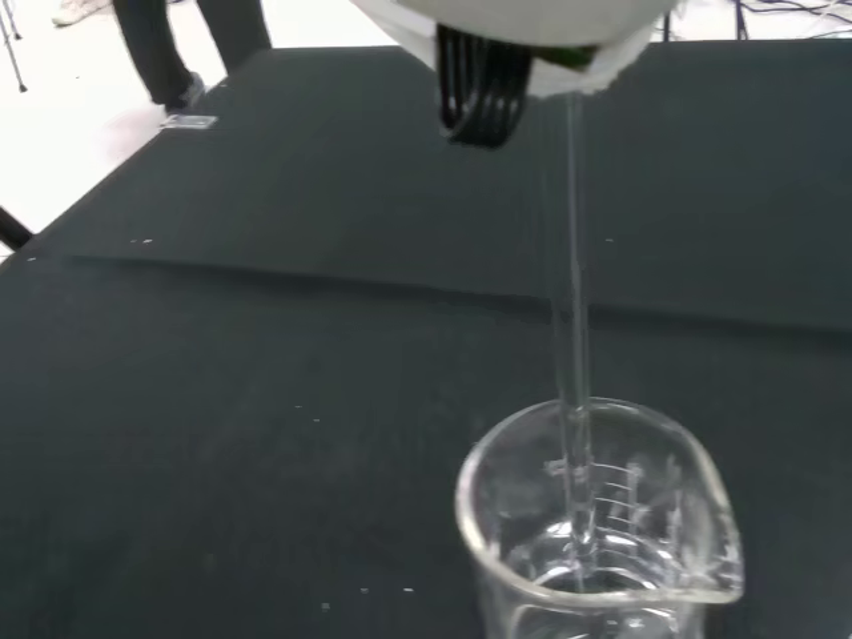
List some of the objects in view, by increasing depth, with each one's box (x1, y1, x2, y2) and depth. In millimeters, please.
- clear glass beaker: [455, 398, 743, 639], 254 mm
- clear plastic piece: [161, 114, 218, 130], 685 mm

